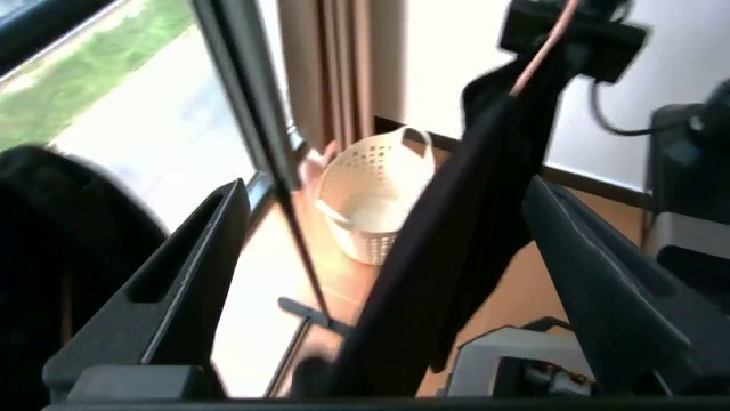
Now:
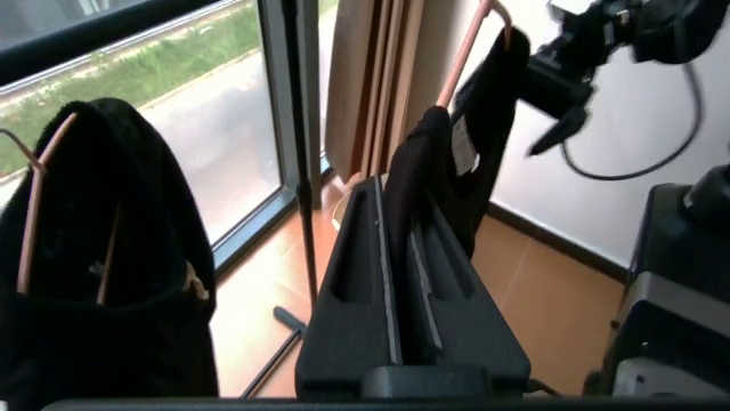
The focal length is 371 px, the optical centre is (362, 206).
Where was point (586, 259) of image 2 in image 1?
[578, 184]
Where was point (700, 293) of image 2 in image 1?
[725, 225]
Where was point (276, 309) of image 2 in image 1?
[281, 300]
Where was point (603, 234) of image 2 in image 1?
[592, 156]
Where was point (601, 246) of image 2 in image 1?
[591, 167]
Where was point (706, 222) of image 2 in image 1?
[720, 143]
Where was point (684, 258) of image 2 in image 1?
[702, 188]
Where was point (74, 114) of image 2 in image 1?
out of view
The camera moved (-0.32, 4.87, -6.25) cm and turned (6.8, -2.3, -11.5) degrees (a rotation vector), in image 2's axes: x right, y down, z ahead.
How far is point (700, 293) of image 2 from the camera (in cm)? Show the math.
Match in image 1: (725, 225)
Lens distortion: small
Without the rotation = (725, 225) rotated by (-6.8, 2.3, 11.5) degrees = (749, 350)
Parallax in y = 350 - 293 = 57 px
Pixels from centre = 350 - 206 = 144 px
Depth = (focal length * move down - pixels from centre * move ahead) / parallax = (371 * 4.87 - 144 * (-6.25)) / 57 = (1806.77 - (-900)) / 57 = 2706.77 / 57 = 47.5 cm
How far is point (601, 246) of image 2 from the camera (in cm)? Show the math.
Match in image 1: (591, 167)
Lens distortion: small
Without the rotation = (591, 167) rotated by (-6.8, 2.3, 11.5) degrees = (611, 260)
Parallax in y = 260 - 246 = 14 px
Pixels from centre = 260 - 206 = 54 px
Depth = (focal length * move down - pixels from centre * move ahead) / parallax = (371 * 4.87 - 54 * (-6.25)) / 14 = (1806.77 - (-337.5)) / 14 = 2144.27 / 14 = 153.2 cm
